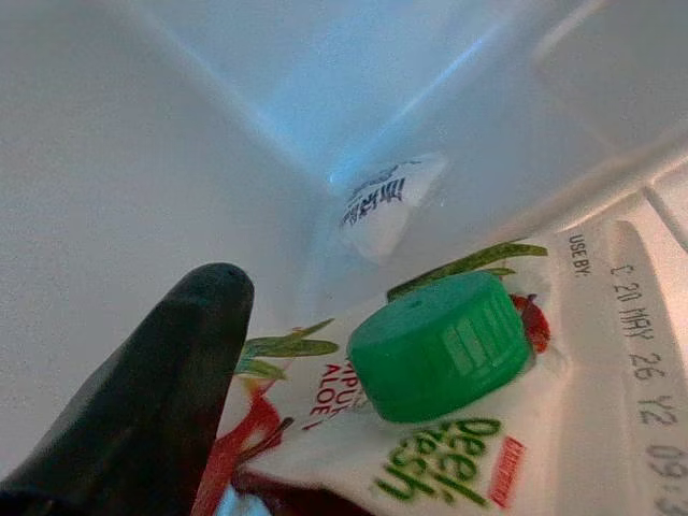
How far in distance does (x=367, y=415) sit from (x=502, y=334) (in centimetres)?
2.8

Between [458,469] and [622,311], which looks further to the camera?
[622,311]

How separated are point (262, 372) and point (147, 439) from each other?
0.046 meters

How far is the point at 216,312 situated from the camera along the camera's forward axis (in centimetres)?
8.1

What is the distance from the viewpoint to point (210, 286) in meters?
0.084

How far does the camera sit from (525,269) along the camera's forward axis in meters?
0.102

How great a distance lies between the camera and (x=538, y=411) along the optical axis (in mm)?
70

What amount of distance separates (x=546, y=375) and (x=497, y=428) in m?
0.015

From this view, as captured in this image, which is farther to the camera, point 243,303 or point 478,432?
point 243,303

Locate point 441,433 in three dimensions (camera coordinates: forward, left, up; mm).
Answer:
(67, -15, -28)

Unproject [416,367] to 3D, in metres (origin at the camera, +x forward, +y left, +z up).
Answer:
(0.068, -0.011, -0.018)

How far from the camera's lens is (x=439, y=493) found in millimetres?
61

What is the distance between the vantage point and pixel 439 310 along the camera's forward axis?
0.235ft

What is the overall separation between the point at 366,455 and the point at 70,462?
1.56 inches

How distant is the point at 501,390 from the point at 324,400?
0.131 feet

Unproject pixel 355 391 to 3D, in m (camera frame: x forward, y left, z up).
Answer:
(0.094, -0.002, -0.030)

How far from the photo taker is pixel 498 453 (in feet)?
0.211

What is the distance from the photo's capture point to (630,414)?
7.2cm

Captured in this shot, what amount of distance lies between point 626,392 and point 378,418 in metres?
0.043

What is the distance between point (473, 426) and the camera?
6.7 centimetres
